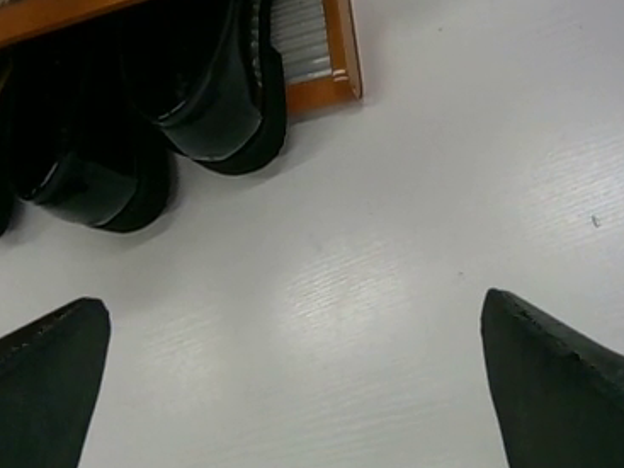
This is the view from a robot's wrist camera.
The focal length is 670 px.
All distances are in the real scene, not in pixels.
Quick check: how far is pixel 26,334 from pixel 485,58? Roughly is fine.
It's about 0.40 m.
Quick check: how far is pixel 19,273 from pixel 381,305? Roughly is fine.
It's about 0.32 m.
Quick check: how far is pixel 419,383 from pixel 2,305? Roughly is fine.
It's about 0.36 m.
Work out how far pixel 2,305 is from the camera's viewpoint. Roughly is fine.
The camera is 0.58 m from pixel 2,305.
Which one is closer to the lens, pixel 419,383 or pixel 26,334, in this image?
That would be pixel 26,334.
